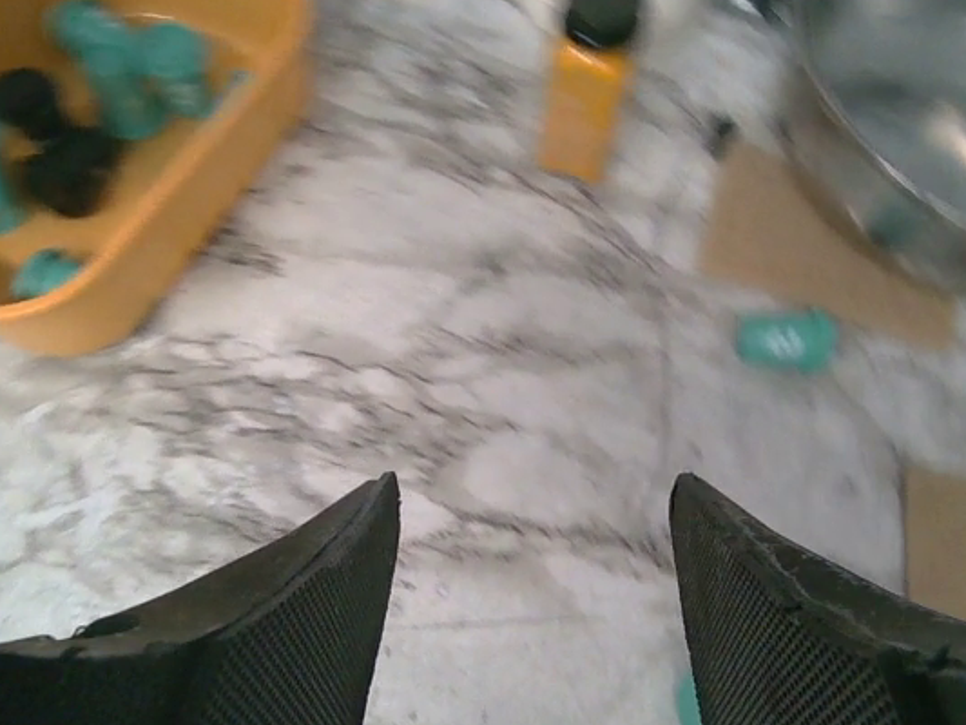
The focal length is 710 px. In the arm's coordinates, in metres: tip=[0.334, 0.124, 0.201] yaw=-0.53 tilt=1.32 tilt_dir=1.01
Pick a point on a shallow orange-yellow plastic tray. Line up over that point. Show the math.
Shallow orange-yellow plastic tray: at (176, 182)
Spot straight below the gripper: (496, 630)
Error right in the image ≈ -0.150 m
Error up in the image ≈ 0.181 m
Image right, in the arm's axes = (cos(yaw), sin(yaw)) = (cos(-0.53), sin(-0.53)) = (0.863, -0.506)
Image up, in the arm's axes = (-sin(yaw), cos(yaw)) = (0.506, 0.863)
Move = error right × image right + error up × image up = -0.150 × (0.863, -0.506) + 0.181 × (0.506, 0.863) = (-0.038, 0.232) m
New position = tip + move = (0.334, 0.124) + (-0.038, 0.232) = (0.296, 0.356) m
Length of the move = √((-0.038)² + 0.232²) = 0.235 m
Already lined up (within 0.02 m)? 0.235 ≥ 0.02, so no
